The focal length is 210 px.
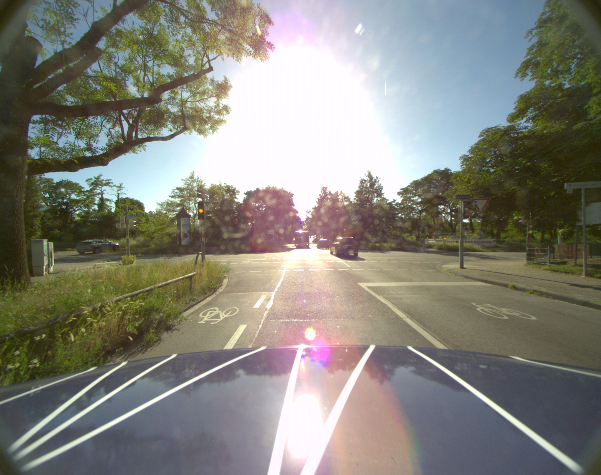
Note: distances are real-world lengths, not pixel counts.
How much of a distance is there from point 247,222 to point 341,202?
18498 millimetres

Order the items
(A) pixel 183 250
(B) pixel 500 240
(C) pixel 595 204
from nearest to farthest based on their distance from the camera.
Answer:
(C) pixel 595 204, (A) pixel 183 250, (B) pixel 500 240

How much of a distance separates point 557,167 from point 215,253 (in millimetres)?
25783

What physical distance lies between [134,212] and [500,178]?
53951mm

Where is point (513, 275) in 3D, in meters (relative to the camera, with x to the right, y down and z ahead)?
(7.14, 1.20, 7.12)

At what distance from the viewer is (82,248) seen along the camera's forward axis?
2384 centimetres

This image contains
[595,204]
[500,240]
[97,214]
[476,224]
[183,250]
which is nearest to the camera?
[595,204]

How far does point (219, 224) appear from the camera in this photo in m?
35.5

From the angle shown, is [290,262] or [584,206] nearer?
[584,206]

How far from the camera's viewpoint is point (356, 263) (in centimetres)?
1132

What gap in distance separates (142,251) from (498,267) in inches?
1191

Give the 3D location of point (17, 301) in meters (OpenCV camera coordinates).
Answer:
(-4.25, 0.92, 3.16)

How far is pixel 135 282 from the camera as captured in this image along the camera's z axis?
5.10m

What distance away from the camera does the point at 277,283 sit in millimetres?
7791

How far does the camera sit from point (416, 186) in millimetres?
42654

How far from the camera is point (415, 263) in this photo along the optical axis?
462 inches

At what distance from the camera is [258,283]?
789cm

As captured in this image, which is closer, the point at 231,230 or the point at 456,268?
the point at 456,268

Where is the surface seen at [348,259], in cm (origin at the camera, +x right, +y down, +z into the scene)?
(299, 126, 1340)

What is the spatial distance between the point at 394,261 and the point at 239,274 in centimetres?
872

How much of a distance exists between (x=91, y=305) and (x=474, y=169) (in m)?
15.2

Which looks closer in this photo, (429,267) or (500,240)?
(429,267)

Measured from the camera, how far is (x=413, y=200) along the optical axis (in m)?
46.2
